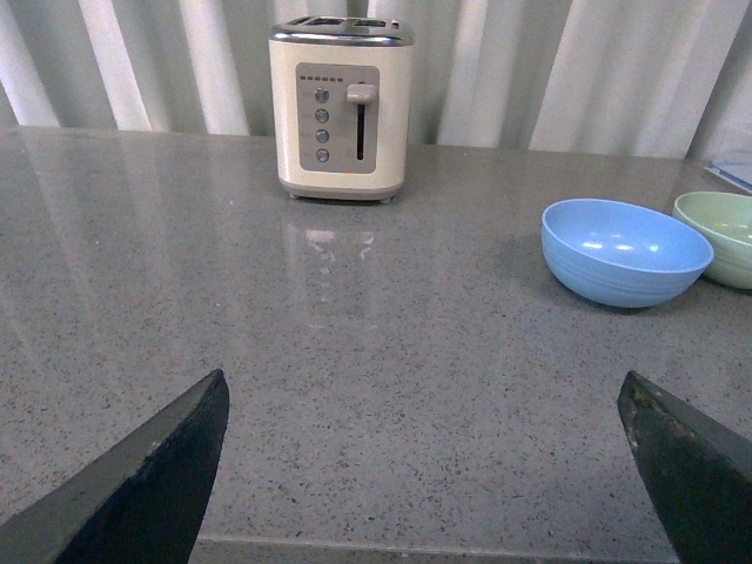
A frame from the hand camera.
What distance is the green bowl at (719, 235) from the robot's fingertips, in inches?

The distance from the fingertips to the green bowl at (719, 235) is 15.9 inches.

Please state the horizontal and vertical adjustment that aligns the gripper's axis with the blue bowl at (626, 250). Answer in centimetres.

The alignment correction needed for the blue bowl at (626, 250) in the gripper's frame is 22.4 centimetres to the right and 11.6 centimetres down.

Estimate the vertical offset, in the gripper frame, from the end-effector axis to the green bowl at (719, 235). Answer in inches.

For the arm to point straight at the green bowl at (719, 235), its up/down shift in the end effector's frame is 3.4 inches down.

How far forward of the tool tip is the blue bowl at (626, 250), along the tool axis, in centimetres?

The remaining forward travel before the fingers are even with the blue bowl at (626, 250) is 31.3 centimetres.

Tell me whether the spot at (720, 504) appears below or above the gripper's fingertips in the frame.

In the frame, the spot at (720, 504) is below the gripper's fingertips.

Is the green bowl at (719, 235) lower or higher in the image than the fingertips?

The green bowl at (719, 235) is higher in the image.

